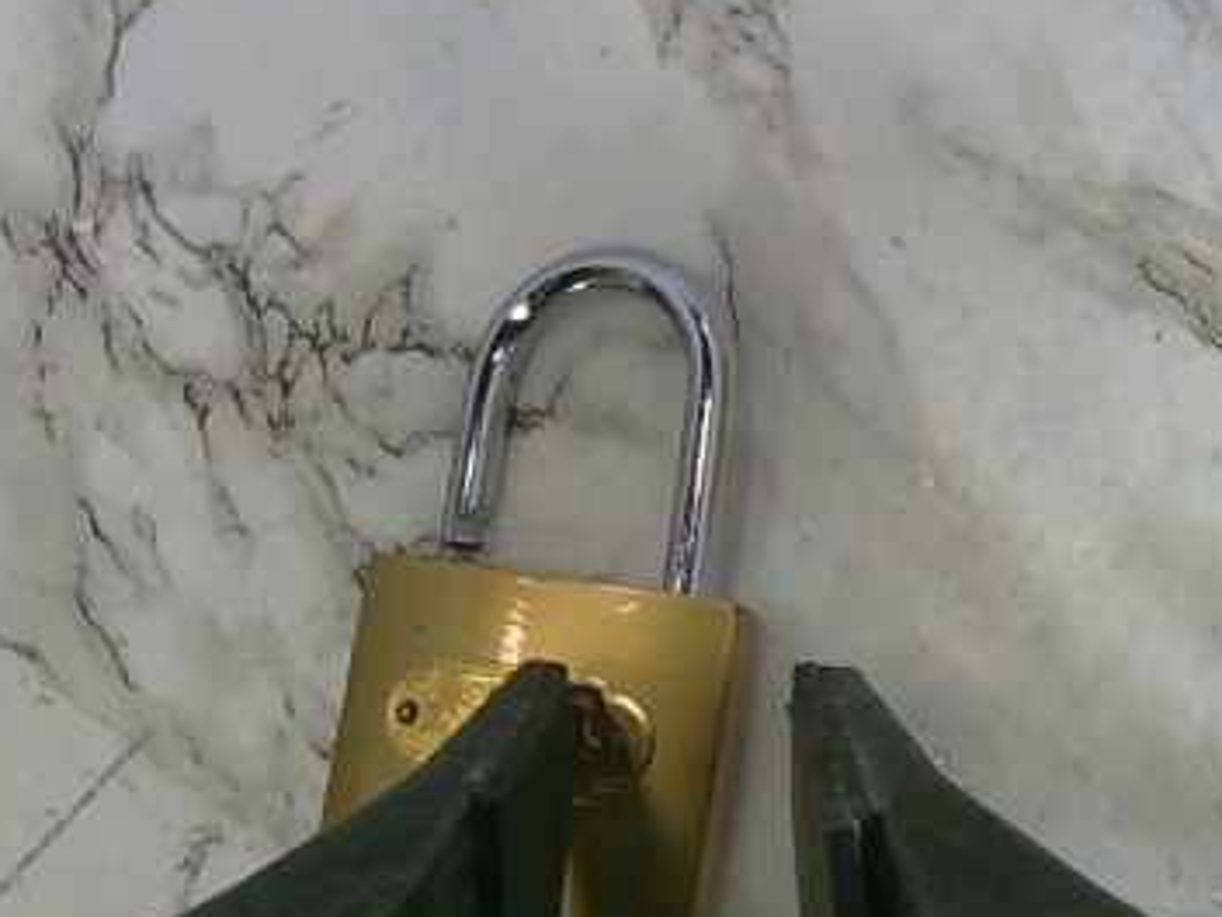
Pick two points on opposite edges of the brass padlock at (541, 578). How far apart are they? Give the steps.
True span ~ 4.2 cm
Edges: (407, 555), (749, 616)
Apparent span = sqrt((749 - 407)**2 + (616 - 555)**2) = 347 px
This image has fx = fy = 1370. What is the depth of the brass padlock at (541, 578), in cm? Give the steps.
Depth = focal length * true span / apparent span = 1370 * 4.2 / 347 = 16.6 cm
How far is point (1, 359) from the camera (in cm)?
20.1
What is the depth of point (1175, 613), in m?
0.157
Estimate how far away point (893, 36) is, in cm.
17.6
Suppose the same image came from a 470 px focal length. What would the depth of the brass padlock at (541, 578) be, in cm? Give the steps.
Depth = focal length * true span / apparent span = 470 * 4.2 / 347 = 5.7 cm
